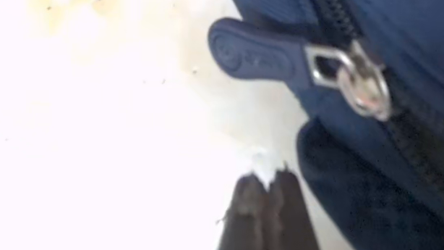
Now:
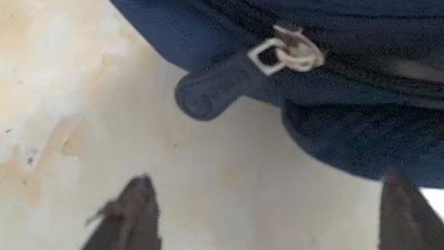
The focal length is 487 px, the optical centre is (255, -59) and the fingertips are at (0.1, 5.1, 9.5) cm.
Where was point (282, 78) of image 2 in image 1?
[327, 96]
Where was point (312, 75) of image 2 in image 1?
[362, 121]
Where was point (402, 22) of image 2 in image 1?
out of view
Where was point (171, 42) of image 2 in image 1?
out of view
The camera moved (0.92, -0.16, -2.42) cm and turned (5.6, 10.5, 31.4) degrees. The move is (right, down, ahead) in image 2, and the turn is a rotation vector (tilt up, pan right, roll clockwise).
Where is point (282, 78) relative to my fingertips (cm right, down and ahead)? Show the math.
Same point in image 1: (327, 96)
Lens distortion: small
Corrected for the turn = (327, 96) rotated by (-5.6, -10.5, -31.4) degrees = (326, 106)
Parallax in x = 326 - 282 = 44 px
Pixels from centre = 326 - 255 = 71 px
Depth = (focal length · move right - pixels from centre · move ahead) / parallax = (487 · 0.92 - 71 · (-2.42)) / 44 = (448.04 - (-171.82)) / 44 = 619.86 / 44 = 14.1 cm
Right of the camera ≈ 0.8 cm
Down from the camera ≈ 3.7 cm
From the fingertips = (right, down, depth) - fingertips = (0.8, 3.7, 14.1) - (0.1, 5.1, 9.5) = (0.7, -1.4, 4.6) cm
Between the fingers? no
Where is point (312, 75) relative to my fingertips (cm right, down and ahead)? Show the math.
Same point in image 1: (362, 121)
Lens distortion: small
Corrected for the turn = (362, 121) rotated by (-5.6, -10.5, -31.4) degrees = (367, 107)
Parallax in x = 367 - 312 = 55 px
Pixels from centre = 367 - 255 = 112 px
Depth = (focal length · move right - pixels from centre · move ahead) / parallax = (487 · 0.92 - 112 · (-2.42)) / 55 = (448.04 - (-271.04)) / 55 = 719.08 / 55 = 13.1 cm
Right of the camera ≈ 1.5 cm
Down from the camera ≈ 3.4 cm
From the fingertips = (right, down, depth) - fingertips = (1.5, 3.4, 13.1) - (0.1, 5.1, 9.5) = (1.4, -1.7, 3.6) cm
Between the fingers? no
